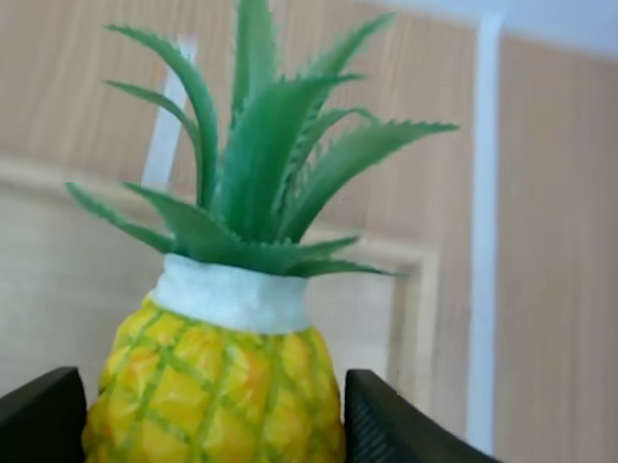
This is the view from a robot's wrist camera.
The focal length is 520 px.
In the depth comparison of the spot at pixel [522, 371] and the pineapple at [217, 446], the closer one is the pineapple at [217, 446].
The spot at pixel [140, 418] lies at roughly 0.092 m from the camera.
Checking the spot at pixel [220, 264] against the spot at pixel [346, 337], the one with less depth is the spot at pixel [220, 264].
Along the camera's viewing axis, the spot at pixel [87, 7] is 0.260 m out.
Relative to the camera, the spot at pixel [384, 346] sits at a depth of 0.229 m.
